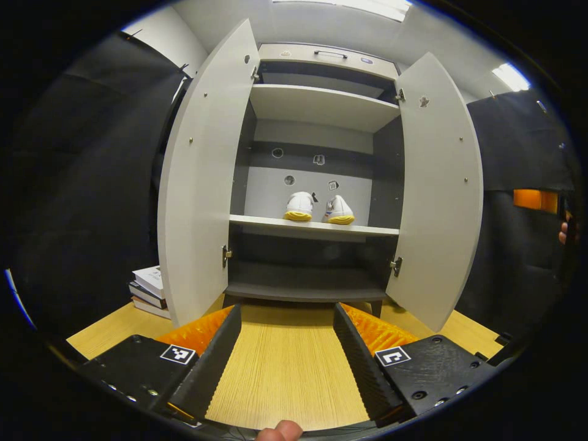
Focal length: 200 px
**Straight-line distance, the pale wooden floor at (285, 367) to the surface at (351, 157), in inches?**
31.5 in

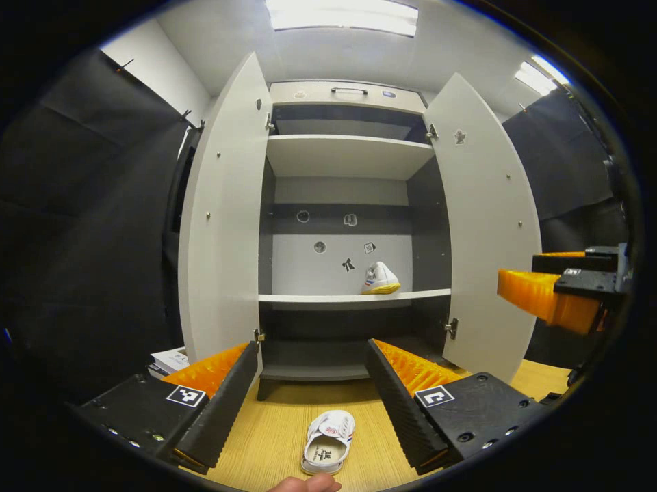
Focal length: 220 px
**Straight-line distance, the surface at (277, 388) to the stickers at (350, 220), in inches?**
25.9 in

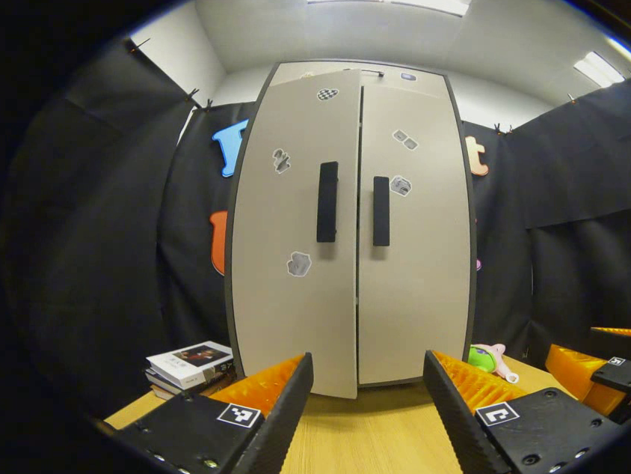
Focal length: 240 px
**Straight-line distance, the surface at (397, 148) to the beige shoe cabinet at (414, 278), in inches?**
11.6 in

